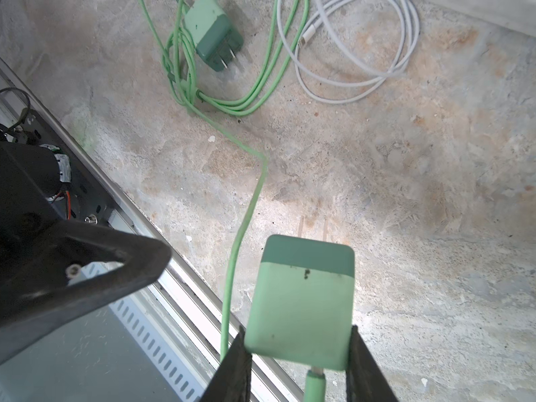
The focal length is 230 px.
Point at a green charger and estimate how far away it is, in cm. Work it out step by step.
Location: (218, 41)
Opposite edges: (195, 45), (230, 20)
Size in pixels = sqrt((230 - 195)**2 + (45 - 20)**2) = 43 px
Physical size ~ 4.0 cm
Depth = focal length * physical size / size in pixels = 230 * 4.0 / 43 = 21.4 cm
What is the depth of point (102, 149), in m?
0.30
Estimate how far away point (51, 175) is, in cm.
28.8
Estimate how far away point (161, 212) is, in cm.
27.8
